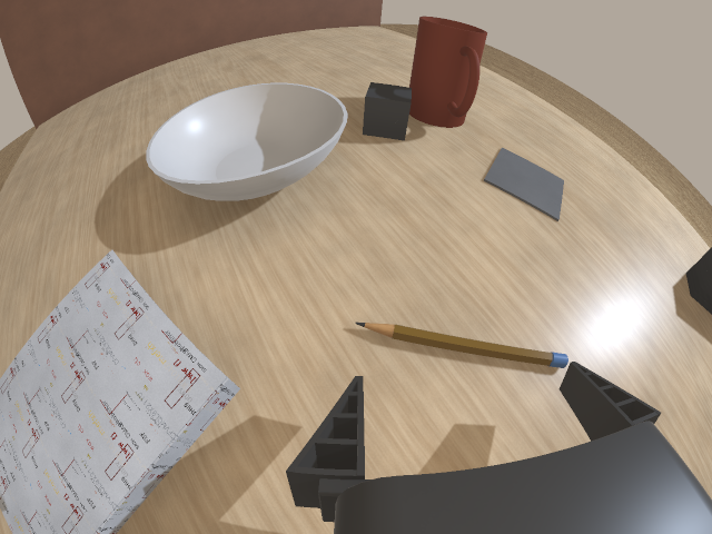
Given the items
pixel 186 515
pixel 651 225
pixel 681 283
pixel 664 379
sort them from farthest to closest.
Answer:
pixel 651 225 → pixel 681 283 → pixel 664 379 → pixel 186 515

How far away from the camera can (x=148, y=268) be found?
181 millimetres

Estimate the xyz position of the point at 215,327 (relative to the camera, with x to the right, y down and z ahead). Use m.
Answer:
(-0.080, 0.034, 0.161)

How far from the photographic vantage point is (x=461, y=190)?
0.794ft

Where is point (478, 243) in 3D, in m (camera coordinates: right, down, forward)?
(0.088, -0.017, 0.208)

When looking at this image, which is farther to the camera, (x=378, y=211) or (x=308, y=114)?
(x=308, y=114)

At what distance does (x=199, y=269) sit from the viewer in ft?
0.600

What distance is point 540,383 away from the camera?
0.148m

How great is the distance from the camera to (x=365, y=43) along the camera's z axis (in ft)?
1.735

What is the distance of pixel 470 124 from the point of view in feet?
1.053

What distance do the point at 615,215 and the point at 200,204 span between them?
405mm

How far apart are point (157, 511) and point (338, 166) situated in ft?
0.890

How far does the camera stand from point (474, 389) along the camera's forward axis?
0.147 metres

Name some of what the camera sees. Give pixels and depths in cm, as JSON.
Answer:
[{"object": "mug", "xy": [445, 70], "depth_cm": 25.4}, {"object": "bowl", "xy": [247, 140], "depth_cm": 26.5}, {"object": "pencil", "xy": [467, 345], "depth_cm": 15.4}, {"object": "book", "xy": [100, 407], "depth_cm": 10.7}, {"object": "block", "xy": [386, 110], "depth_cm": 25.9}, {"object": "tile", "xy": [526, 183], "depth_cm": 25.5}]

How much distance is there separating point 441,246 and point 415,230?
0.021 m

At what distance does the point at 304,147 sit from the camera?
25.4 cm

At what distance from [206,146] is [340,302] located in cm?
19.7

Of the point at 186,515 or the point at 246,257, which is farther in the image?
the point at 246,257
